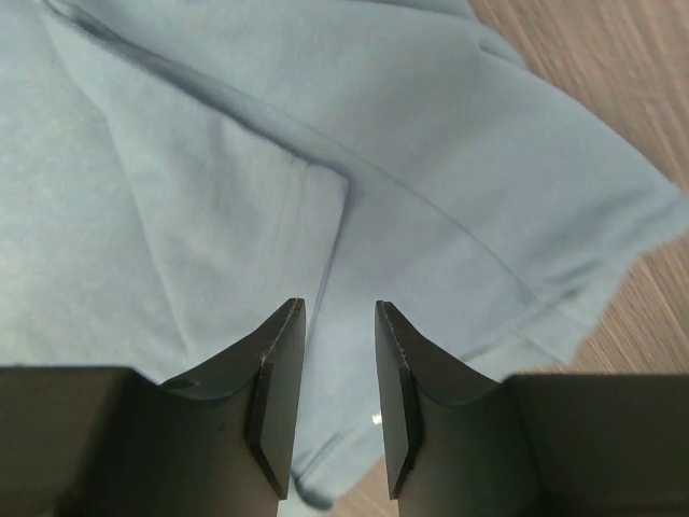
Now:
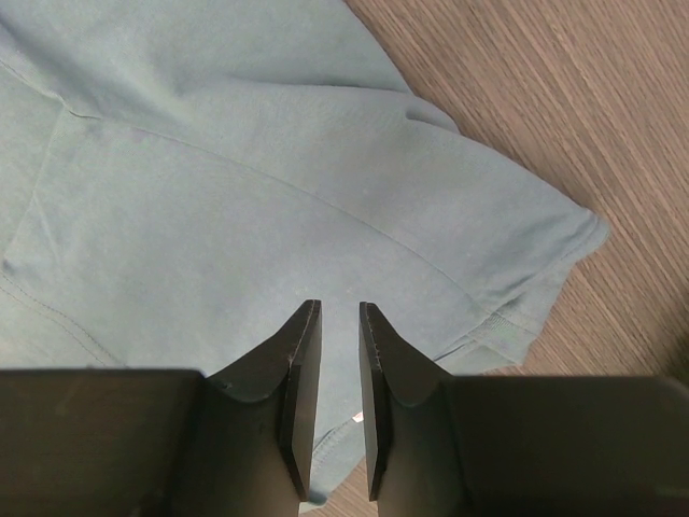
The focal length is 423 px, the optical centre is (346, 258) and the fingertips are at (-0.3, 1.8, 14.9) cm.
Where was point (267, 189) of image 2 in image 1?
[291, 136]
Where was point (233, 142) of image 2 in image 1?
[253, 73]
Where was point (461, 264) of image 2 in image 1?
[516, 243]
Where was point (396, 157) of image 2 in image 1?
[458, 102]
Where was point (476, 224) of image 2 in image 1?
[541, 195]
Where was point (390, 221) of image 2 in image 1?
[438, 186]
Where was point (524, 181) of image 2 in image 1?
[608, 145]
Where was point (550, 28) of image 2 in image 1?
out of view
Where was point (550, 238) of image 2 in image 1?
[630, 216]
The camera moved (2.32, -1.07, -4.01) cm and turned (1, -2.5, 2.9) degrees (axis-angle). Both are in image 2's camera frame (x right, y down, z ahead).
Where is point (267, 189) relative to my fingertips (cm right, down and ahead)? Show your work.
Match in image 1: (291, 136)
Lens distortion: small
Corrected for the turn = (291, 136) rotated by (-1, 2.5, -2.9) degrees = (304, 147)
Parallax in y = 147 - 189 = -42 px
Pixels from centre = 147 - 258 = -111 px
Depth = (focal length · move down - pixels from centre · move ahead) / parallax = (423 · (-1.07) - (-111) · (-4.01)) / (-42) = (-452.61 - 445.11) / (-42) = -897.72 / (-42) = 21.4 cm
Right of the camera = (x - centre x) · depth / focal length = (267 - 346) · 21.4 / 423 = -4.0 cm
Down from the camera = (y - centre y) · depth / focal length = (189 - 258) · 21.4 / 423 = -3.5 cm
From the fingertips = (right, down, depth) - fingertips = (-4.0, -3.5, 21.4) - (-0.3, 1.8, 14.9) = (-3.7, -5.3, 6.5) cm
Would closing now pinch that exact spot? no
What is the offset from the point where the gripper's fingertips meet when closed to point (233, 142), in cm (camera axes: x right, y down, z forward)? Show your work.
Match in image 1: (253, 73)
Lens distortion: small
Corrected for the turn = (253, 73) rotated by (-1, 2.5, -2.9) degrees = (264, 88)
Parallax in y = 88 - 142 = -54 px
Pixels from centre = 88 - 258 = -170 px
Depth = (focal length · move down - pixels from centre · move ahead) / parallax = (423 · (-1.07) - (-170) · (-4.01)) / (-54) = (-452.61 - 681.7) / (-54) = -1134.31 / (-54) = 21.0 cm
Right of the camera = (x - centre x) · depth / focal length = (233 - 346) · 21.0 / 423 = -5.6 cm
Down from the camera = (y - centre y) · depth / focal length = (142 - 258) · 21.0 / 423 = -5.8 cm
From the fingertips = (right, down, depth) - fingertips = (-5.6, -5.8, 21.0) - (-0.3, 1.8, 14.9) = (-5.3, -7.6, 6.1) cm
Would closing now pinch that exact spot? no
